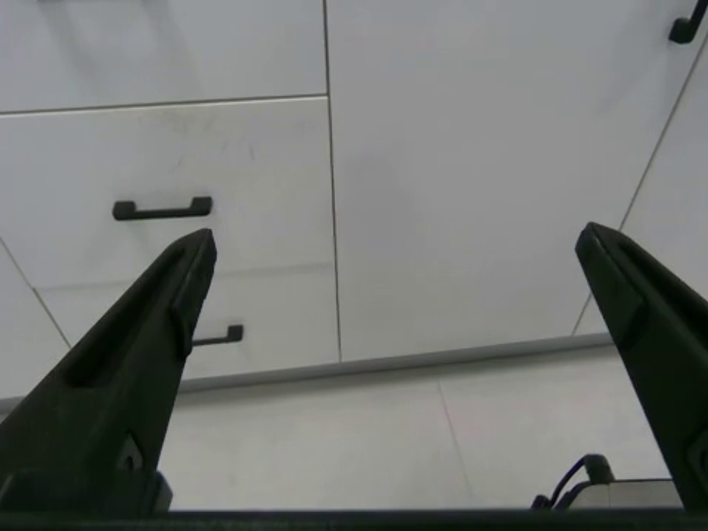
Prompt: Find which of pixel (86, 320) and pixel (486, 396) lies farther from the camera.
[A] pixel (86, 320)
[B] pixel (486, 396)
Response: B

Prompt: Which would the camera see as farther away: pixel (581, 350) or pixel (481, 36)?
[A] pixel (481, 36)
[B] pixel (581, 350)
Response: B

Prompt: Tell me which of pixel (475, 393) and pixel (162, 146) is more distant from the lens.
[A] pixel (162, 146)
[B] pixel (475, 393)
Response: B

